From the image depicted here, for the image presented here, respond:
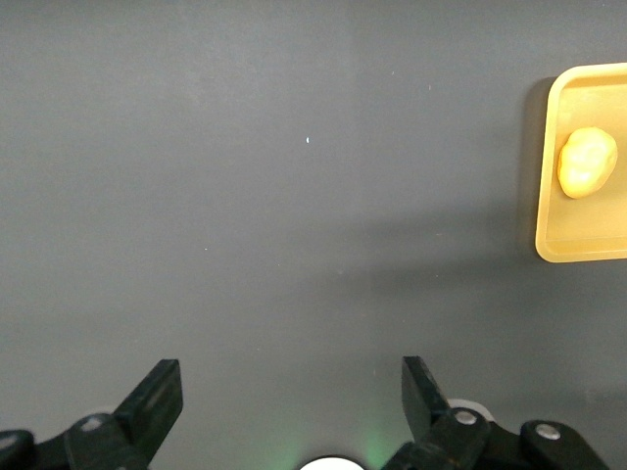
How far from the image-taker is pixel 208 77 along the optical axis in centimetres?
48.9

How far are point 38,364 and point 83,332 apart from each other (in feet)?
0.317

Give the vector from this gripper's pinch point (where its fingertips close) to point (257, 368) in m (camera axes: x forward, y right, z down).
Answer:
(0.430, -0.083, 0.141)

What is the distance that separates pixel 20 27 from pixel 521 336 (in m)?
0.811

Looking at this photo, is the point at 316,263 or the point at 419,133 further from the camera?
the point at 316,263

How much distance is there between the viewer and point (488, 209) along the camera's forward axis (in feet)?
1.758

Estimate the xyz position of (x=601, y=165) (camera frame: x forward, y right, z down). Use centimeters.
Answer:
(47.8, 36.2, -9.3)

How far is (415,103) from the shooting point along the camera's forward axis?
19.69 inches

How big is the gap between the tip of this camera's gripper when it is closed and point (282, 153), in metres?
0.395

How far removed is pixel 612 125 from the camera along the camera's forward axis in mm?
505

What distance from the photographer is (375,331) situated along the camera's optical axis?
22.87 inches

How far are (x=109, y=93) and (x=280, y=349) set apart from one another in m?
0.430

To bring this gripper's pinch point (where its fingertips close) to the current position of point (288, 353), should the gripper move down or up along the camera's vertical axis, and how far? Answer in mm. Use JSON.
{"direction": "down", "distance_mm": 116}

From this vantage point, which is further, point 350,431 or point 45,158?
point 350,431

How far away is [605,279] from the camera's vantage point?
1.848ft

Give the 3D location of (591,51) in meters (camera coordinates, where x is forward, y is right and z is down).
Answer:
(0.487, 0.355, -0.243)

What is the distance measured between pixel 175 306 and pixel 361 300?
0.910 feet

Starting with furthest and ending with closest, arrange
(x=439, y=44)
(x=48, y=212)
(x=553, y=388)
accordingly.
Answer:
(x=553, y=388)
(x=48, y=212)
(x=439, y=44)

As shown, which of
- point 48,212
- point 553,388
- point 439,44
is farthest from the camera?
point 553,388

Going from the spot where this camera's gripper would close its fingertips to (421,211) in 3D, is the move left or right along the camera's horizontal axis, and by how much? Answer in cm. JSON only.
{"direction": "right", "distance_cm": 15.9}

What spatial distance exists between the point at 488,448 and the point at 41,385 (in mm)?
718

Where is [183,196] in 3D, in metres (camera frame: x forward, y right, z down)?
(0.528, -0.185, -0.060)

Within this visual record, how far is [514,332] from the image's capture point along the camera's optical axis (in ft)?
1.913

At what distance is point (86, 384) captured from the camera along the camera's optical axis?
0.600 m

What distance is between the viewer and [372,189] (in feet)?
1.733

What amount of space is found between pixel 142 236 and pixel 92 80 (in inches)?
8.37

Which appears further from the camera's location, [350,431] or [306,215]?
[350,431]
